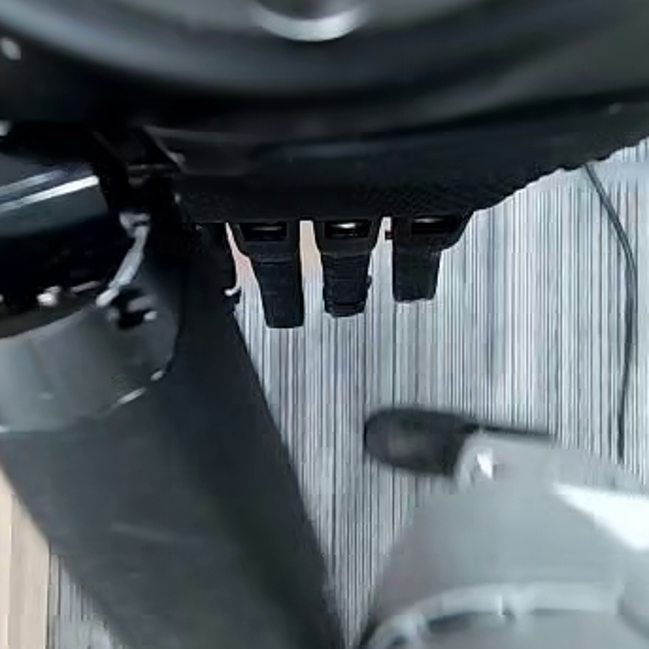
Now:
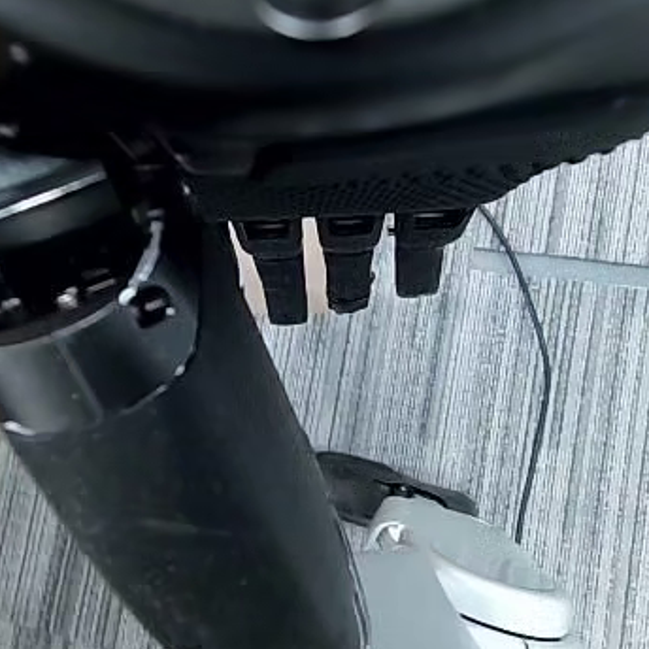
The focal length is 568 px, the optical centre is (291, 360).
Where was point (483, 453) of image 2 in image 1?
[557, 384]
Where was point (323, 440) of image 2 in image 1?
[387, 396]
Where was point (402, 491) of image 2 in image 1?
[480, 432]
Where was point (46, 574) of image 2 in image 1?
hidden
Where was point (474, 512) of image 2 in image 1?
[556, 444]
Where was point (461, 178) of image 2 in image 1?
on the gripper
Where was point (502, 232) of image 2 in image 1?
hidden
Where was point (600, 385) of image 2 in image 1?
out of view
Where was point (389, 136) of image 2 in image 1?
on the gripper
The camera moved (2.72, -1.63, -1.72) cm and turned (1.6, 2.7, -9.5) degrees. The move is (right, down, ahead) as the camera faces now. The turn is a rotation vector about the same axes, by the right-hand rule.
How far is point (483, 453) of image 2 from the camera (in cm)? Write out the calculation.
Match in image 1: (557, 384)
Lens distortion: small
Corrected for the turn = (557, 384) rotated by (-1.6, -2.7, 9.5) degrees = (517, 440)
Disparity in x = 517 − 483 = 34 px
Pixels from centre = 517 − 291 = 226 px
Depth = (focal length × move right − pixels from centre × move ahead) / disparity = (568 × 2.72 − 226 × (-1.72)) / 34 = (1544.96 − (-388.72)) / 34 = 1933.68 / 34 = 56.9 cm
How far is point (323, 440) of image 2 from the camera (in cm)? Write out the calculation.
Match in image 1: (387, 396)
Lens distortion: small
Corrected for the turn = (387, 396) rotated by (-1.6, -2.7, 9.5) degrees = (351, 425)
Disparity in x = 351 − 323 = 28 px
Pixels from centre = 351 − 291 = 60 px
Depth = (focal length × move right − pixels from centre × move ahead) / disparity = (568 × 2.72 − 60 × (-1.72)) / 28 = (1544.96 − (-103.2)) / 28 = 1648.16 / 28 = 58.9 cm
